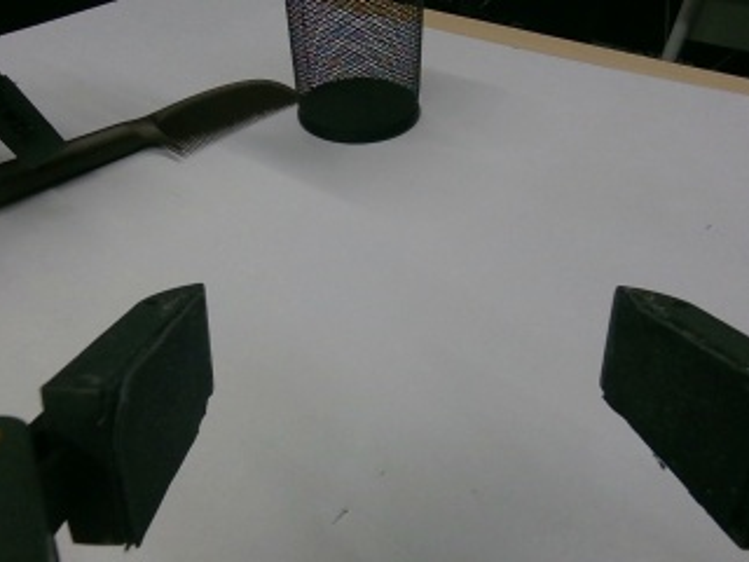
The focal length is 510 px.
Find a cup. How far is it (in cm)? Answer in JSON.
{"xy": [354, 36], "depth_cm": 27.5}
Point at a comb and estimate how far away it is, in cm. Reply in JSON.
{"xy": [216, 111], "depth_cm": 35.1}
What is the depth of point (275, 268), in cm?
24.3
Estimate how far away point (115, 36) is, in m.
0.461
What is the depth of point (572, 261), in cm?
24.1
